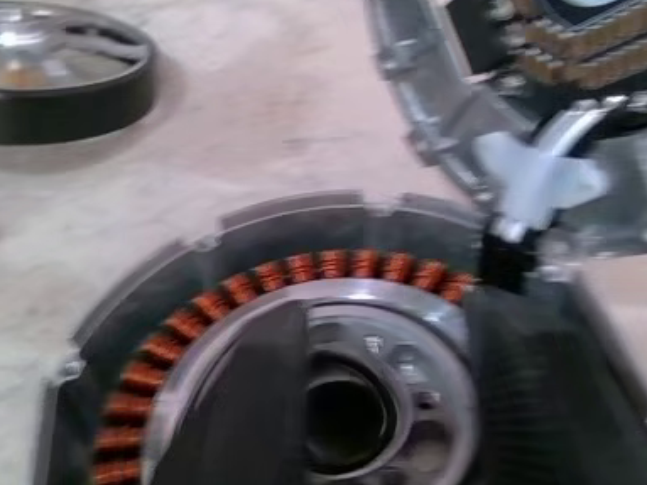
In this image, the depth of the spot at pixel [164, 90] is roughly 22.4 cm.
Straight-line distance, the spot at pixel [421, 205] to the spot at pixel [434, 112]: 1.7 cm.
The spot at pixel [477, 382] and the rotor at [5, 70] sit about 17.4 cm from each other.
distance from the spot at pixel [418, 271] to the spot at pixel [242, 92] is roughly 12.1 cm
